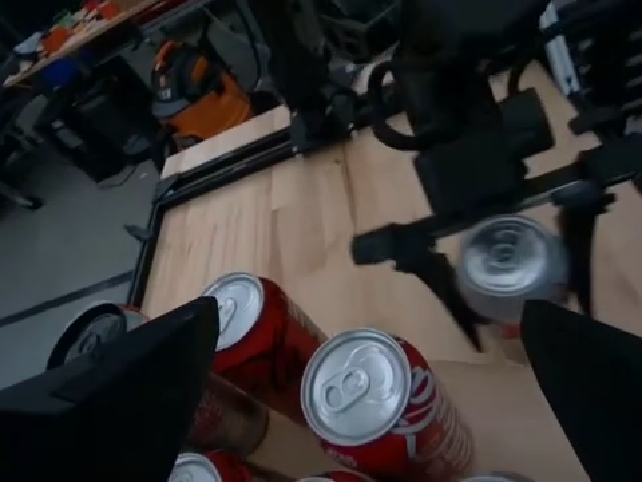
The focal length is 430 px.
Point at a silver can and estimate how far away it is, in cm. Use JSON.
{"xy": [514, 265], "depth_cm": 24.4}
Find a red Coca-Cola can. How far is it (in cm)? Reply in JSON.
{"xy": [383, 417], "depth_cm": 18.1}
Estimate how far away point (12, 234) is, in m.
3.149
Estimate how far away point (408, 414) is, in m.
0.182
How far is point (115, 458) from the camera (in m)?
0.066
